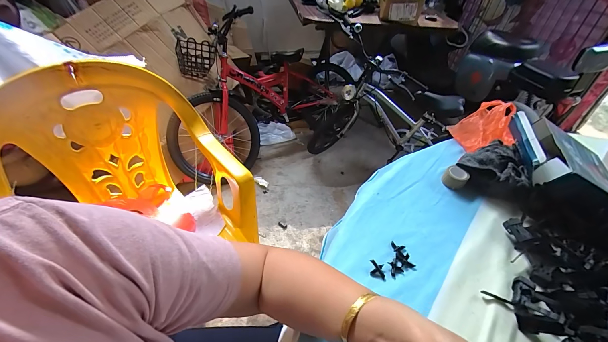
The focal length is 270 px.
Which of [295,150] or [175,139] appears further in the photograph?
[295,150]

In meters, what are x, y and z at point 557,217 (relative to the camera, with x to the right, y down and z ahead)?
(0.385, 0.071, 0.415)

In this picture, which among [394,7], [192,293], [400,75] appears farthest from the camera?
[394,7]

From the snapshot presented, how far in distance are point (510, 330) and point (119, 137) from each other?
101.6 cm

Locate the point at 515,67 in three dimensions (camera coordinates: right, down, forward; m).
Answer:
(1.281, -0.628, 1.656)

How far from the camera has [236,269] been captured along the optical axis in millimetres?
288

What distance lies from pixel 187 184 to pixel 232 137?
36.2 cm

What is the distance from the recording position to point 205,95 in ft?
4.950

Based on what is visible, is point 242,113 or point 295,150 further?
point 295,150

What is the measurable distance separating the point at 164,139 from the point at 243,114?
46.8cm

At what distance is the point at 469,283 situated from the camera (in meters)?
0.355

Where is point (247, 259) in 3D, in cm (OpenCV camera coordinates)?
(-6.7, 10.5, 32.4)

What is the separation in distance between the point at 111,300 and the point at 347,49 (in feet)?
9.073

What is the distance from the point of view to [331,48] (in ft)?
8.725

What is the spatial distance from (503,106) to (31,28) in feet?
6.814

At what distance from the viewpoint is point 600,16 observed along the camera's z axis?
182.7cm

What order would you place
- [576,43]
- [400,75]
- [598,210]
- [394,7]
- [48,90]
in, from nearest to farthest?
[598,210]
[48,90]
[400,75]
[394,7]
[576,43]

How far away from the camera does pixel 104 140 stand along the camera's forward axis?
32.65 inches

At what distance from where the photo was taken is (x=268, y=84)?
1.806m

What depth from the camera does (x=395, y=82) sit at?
118.9 centimetres

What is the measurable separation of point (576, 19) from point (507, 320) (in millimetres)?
2700

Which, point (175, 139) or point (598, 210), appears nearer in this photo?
point (598, 210)

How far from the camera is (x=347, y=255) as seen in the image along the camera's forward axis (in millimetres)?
382
